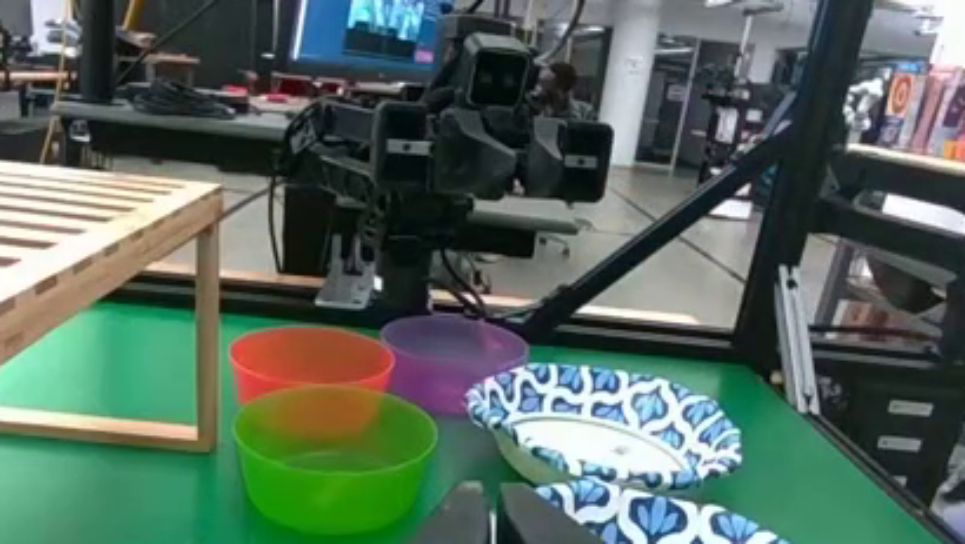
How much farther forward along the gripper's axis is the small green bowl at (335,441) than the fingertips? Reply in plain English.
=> Looks like 0.361 m.
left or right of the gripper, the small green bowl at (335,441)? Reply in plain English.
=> Left.
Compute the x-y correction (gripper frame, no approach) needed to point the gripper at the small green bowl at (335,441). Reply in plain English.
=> It's 0.069 m to the left and 0.152 m down in the gripper's frame.
